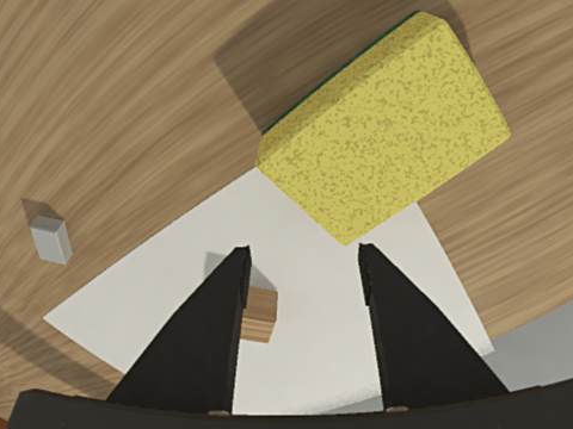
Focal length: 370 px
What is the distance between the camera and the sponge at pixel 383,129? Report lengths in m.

Around 0.149 metres.

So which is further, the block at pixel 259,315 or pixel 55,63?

The block at pixel 259,315 is farther.

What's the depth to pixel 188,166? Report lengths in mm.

203 millimetres or so.

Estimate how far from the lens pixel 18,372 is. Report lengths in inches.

Approximately 15.9 inches.

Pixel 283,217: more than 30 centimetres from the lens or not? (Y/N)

N

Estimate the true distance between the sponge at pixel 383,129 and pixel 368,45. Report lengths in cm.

Close to 4.3 centimetres.

